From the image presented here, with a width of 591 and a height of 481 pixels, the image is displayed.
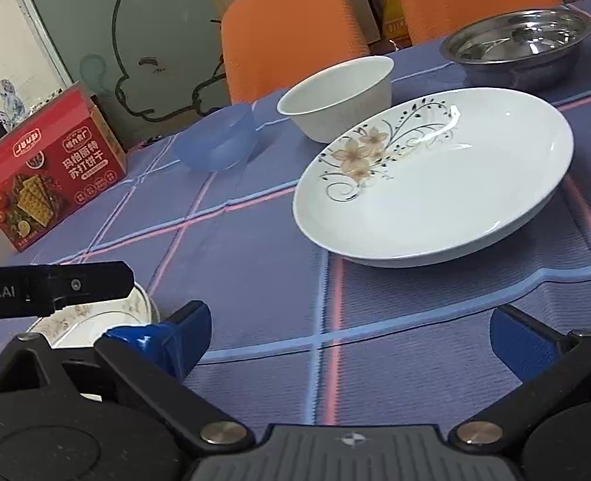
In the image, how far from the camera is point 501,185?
24.2 cm

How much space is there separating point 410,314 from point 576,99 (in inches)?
8.83

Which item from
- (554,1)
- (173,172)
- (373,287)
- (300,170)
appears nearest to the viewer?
(373,287)

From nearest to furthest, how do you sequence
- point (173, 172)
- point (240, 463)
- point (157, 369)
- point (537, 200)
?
point (240, 463), point (157, 369), point (537, 200), point (173, 172)

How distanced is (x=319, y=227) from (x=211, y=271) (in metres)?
0.100

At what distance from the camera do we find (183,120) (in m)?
1.735

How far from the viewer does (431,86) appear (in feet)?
1.303

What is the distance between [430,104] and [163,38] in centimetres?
151.4

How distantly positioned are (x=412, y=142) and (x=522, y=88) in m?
0.106

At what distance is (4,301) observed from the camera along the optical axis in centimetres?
14.1

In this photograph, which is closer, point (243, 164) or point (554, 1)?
point (243, 164)

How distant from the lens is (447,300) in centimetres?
20.3

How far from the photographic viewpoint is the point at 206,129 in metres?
0.494

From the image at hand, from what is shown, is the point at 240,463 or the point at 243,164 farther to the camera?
the point at 243,164

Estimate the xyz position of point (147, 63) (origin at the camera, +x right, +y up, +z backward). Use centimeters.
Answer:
(-61.7, 69.1, -159.7)

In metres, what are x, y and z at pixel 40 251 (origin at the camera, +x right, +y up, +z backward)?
(-0.370, -0.023, -0.555)

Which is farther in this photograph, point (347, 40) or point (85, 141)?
point (347, 40)

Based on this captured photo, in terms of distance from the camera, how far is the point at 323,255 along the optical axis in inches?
10.88

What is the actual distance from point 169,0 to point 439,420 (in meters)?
1.669

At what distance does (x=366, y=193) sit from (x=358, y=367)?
137 millimetres

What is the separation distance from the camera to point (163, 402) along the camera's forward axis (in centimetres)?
6.9

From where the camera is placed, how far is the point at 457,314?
0.194m

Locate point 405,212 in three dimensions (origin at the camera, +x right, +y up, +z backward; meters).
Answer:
(0.069, 0.017, -0.267)
